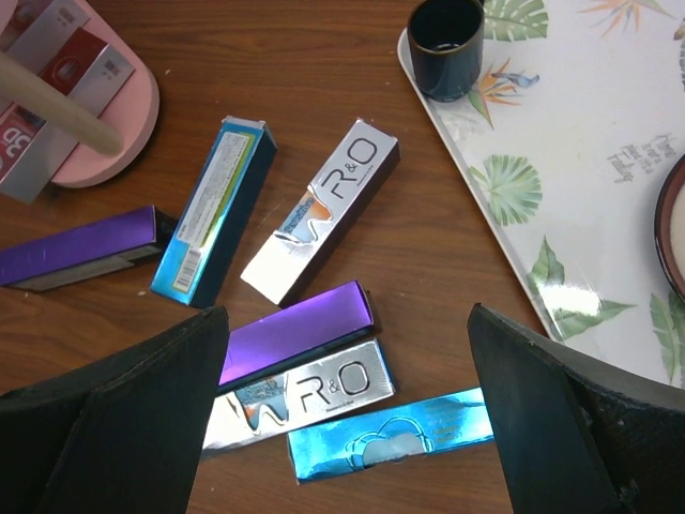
Facing the lens head-on, would the glossy blue carton at (451, 422) be off to your right or left?
left

To slide the glossy blue carton at (451, 422) to the nearest side edge of the photo, which way should it move, right or left?
right

